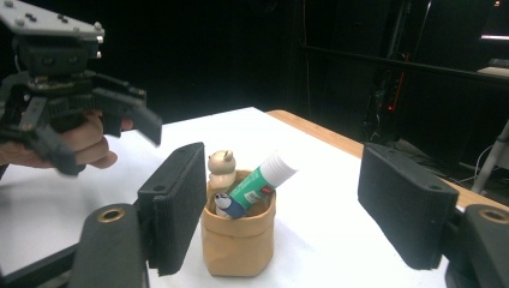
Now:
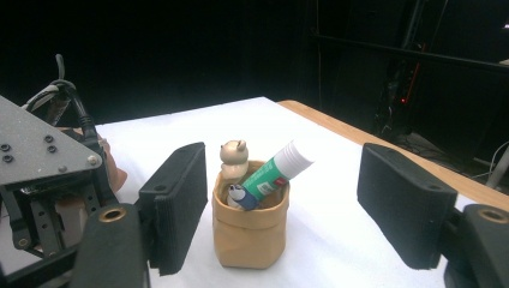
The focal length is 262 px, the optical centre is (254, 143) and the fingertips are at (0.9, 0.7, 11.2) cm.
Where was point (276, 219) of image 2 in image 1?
[263, 226]
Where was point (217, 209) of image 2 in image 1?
[205, 218]
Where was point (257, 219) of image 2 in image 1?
[244, 226]
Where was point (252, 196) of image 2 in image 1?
[239, 204]
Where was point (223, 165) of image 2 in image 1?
[211, 174]
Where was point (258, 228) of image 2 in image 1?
[246, 236]
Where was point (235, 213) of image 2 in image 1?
[223, 221]
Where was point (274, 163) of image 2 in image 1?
[260, 172]
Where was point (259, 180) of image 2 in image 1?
[246, 189]
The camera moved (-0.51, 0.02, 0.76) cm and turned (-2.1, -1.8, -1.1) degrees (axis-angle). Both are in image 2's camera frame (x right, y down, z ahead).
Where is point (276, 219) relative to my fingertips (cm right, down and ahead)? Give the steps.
Match in image 1: (263, 226)
Lens distortion: small
With the camera's turn undone = (263, 226) rotated by (2.1, 1.8, 1.1) degrees = (270, 216)
Parallax in x = 270 - 276 = -6 px, too small to triangulate
Estimated depth ≈ 21.2 cm
Right of the camera = (x - centre x) * depth / focal length = (276 - 254) * 21.2 / 262 = 1.8 cm
Down from the camera = (y - centre y) * depth / focal length = (219 - 143) * 21.2 / 262 = 6.1 cm
From the fingertips = (right, down, depth) - fingertips = (1.8, 6.1, 21.2) - (0.9, 0.7, 11.2) = (0.9, 5.4, 10.0) cm
Between the fingers? no
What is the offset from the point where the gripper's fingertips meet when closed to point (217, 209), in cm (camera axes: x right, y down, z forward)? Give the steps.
Match in image 1: (205, 218)
Lens distortion: small
With the camera's turn undone = (205, 218) rotated by (2.1, 1.8, 1.1) degrees = (213, 206)
Parallax in x = 213 - 217 = -4 px, too small to triangulate
Estimated depth ≈ 21.1 cm
Right of the camera = (x - centre x) * depth / focal length = (217 - 254) * 21.1 / 262 = -3.0 cm
Down from the camera = (y - centre y) * depth / focal length = (209 - 143) * 21.1 / 262 = 5.3 cm
From the fingertips = (right, down, depth) - fingertips = (-3.0, 5.3, 21.1) - (0.9, 0.7, 11.2) = (-3.9, 4.6, 9.9) cm
Between the fingers? no
